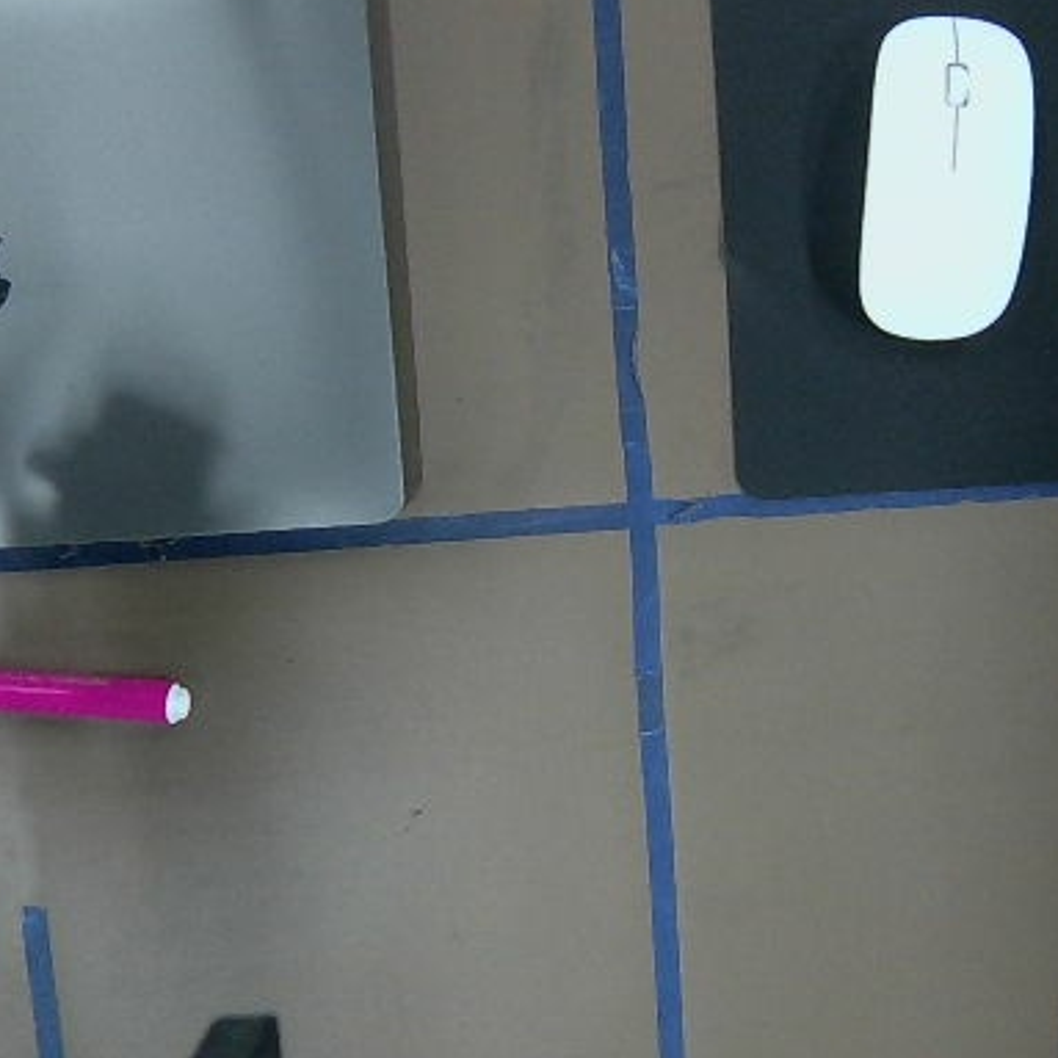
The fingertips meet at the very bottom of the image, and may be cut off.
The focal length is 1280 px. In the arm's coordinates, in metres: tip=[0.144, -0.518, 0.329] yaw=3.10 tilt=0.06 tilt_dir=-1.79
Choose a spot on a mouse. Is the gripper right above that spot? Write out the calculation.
Mouse: pixel (954, 98)
Spot straight below the gripper: (601, 689)
Offset right in the picture ≈ 0.127 m
Offset up in the picture ≈ 0.206 m
Picture right, in the arm's axes = (cos(yaw), sin(yaw)) = (cos(3.10), sin(3.10)) = (-0.999, 0.042)
Picture up, in the arm's axes = (-sin(yaw), cos(yaw)) = (-0.042, -0.999)
Move = offset right * picture right + offset up * picture up = 0.127 * (-0.999, 0.042) + 0.206 * (-0.042, -0.999) = (-0.136, -0.200) m
Goal = tip + move = (0.144, -0.518) + (-0.136, -0.200) = (0.008, -0.718) m
Length of the move = sqrt((-0.136)^2 + (-0.200)^2) = 0.242 m
Lined up (within 0.02 m)? 0.242 >= 0.02, so no
